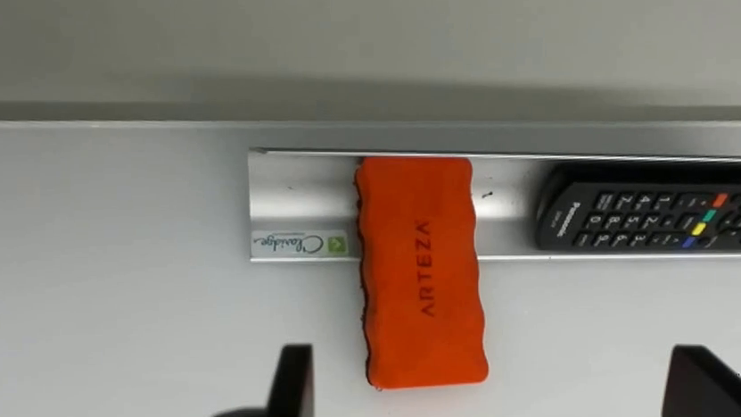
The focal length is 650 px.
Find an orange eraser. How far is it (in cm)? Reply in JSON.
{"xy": [424, 321], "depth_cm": 30.4}
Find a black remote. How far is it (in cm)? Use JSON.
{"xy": [630, 209], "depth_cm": 33.9}
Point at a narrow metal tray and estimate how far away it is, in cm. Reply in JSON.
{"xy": [301, 179], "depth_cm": 33.6}
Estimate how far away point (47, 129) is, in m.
0.362
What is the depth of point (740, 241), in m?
0.373
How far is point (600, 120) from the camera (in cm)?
47.4
